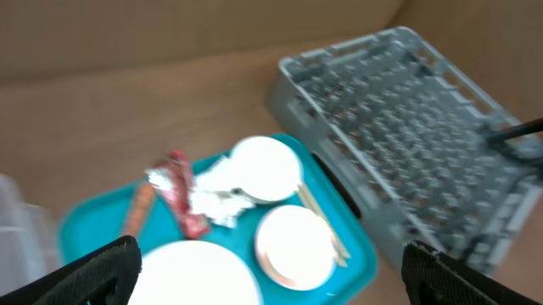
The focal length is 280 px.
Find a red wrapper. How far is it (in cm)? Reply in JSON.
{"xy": [170, 174], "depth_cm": 42.6}
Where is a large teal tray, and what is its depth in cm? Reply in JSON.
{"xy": [91, 228], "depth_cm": 37.5}
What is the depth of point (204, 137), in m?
0.509
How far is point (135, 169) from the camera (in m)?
0.440
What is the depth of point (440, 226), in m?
0.522
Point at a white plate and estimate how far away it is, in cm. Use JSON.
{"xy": [195, 274], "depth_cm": 37.6}
